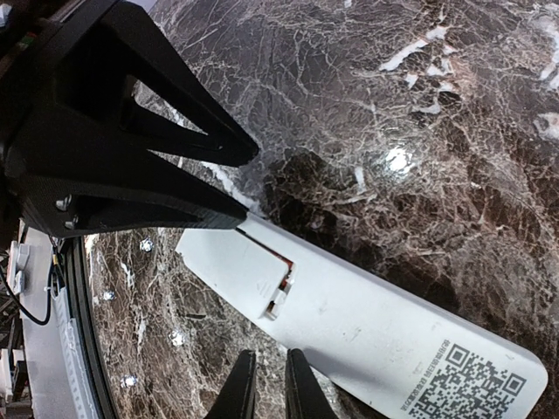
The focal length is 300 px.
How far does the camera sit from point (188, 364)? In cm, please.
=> 15.2 centimeters
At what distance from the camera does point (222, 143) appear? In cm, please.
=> 12.0 centimeters
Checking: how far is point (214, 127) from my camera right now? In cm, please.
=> 11.1 centimeters
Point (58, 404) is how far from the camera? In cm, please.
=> 29.0 centimeters
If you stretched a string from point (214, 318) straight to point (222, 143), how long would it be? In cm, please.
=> 8.9 centimeters
